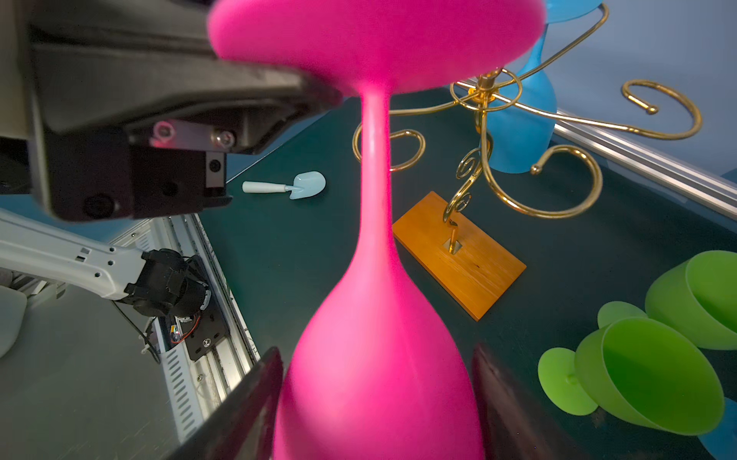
Which is more close to camera, the surface at (x=439, y=277) or the surface at (x=82, y=70)?
surface at (x=82, y=70)

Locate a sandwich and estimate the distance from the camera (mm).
not visible

Work out how far the pale blue trowel is from the camera's viewpoint. I need it in mm. Number only.
624

